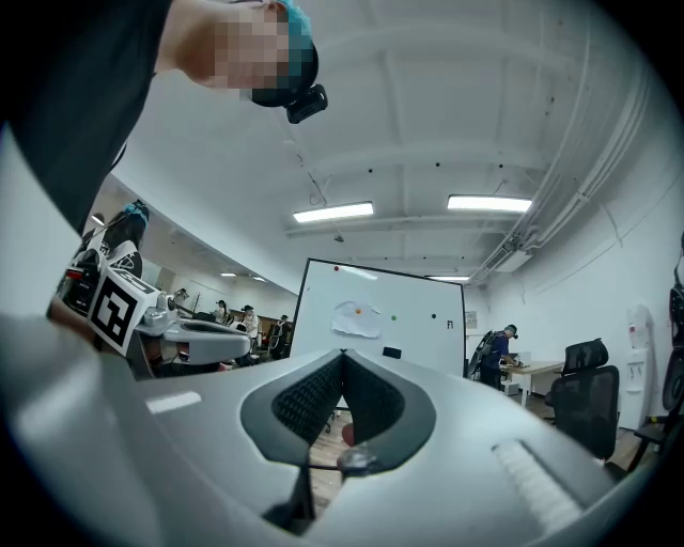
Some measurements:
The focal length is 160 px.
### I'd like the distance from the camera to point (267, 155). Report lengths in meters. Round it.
2.2

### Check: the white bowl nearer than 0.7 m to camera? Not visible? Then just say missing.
missing

